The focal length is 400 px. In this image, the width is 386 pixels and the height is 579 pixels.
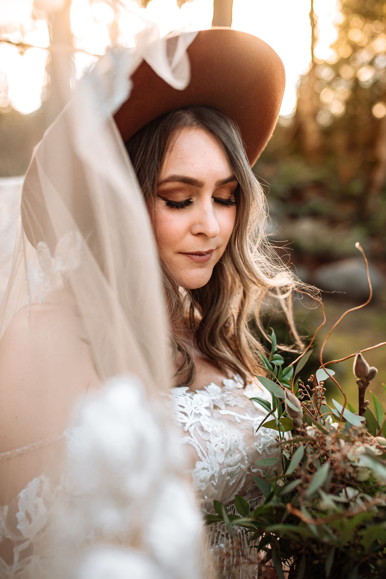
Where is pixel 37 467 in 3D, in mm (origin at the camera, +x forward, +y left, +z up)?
(917, 355, -407)

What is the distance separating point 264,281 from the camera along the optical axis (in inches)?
71.1

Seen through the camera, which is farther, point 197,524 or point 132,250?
point 132,250

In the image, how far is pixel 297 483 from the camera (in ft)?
2.39

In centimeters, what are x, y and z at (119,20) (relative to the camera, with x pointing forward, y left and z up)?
(87, 16, 58)

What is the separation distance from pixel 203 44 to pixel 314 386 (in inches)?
42.4

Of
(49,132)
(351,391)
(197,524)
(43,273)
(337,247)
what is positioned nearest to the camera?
(197,524)

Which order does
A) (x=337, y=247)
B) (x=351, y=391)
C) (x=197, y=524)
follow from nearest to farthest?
1. (x=197, y=524)
2. (x=351, y=391)
3. (x=337, y=247)

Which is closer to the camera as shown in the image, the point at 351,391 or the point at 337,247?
the point at 351,391

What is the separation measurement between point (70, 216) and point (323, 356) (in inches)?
129

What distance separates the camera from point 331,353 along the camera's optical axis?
3902mm

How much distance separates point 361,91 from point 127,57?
38.3ft

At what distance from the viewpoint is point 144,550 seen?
66cm

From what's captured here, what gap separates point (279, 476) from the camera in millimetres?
861

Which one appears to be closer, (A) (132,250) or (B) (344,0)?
(A) (132,250)

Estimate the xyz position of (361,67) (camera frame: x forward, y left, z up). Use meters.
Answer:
(10.38, -4.35, 5.73)

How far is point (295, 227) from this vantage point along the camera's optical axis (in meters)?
8.93

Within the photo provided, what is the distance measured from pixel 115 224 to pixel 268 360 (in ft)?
2.18

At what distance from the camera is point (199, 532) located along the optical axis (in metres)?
0.71

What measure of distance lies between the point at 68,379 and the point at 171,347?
0.44m

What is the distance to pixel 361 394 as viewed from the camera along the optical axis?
1.02 metres

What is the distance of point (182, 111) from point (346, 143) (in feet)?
35.2

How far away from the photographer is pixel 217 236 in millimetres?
1494
